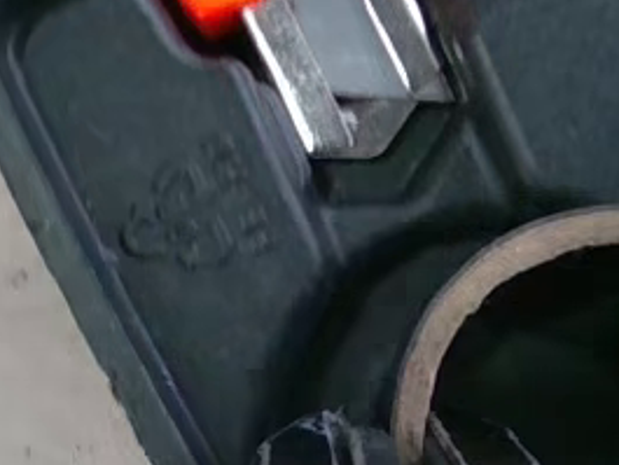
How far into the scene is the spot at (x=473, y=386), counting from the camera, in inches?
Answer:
~4 inches.
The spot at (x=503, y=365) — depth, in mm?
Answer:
~98 millimetres.
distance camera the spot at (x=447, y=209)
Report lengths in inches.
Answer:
~4 inches.
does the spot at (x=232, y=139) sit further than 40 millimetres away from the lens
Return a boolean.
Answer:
True
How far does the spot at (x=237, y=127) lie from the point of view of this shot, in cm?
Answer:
~10 centimetres.
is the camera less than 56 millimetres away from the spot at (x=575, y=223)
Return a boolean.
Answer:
False
